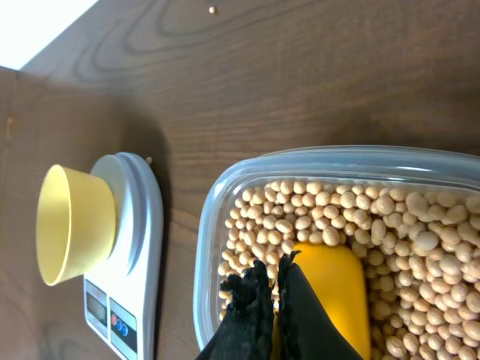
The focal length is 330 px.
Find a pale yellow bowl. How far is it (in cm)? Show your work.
Position in the image: (75, 209)
Edge pixels: (76, 171), (76, 275)
Span in the image = 275 - 171 = 104 px
Real span: about 9.9 cm
Distance = focal length * real span / span in the image = 330 * 9.9 / 104 = 31.4 cm
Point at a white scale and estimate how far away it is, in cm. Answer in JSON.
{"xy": [120, 281], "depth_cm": 34.2}
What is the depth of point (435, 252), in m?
0.123
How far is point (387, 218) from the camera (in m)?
0.135
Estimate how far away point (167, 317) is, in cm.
32.2
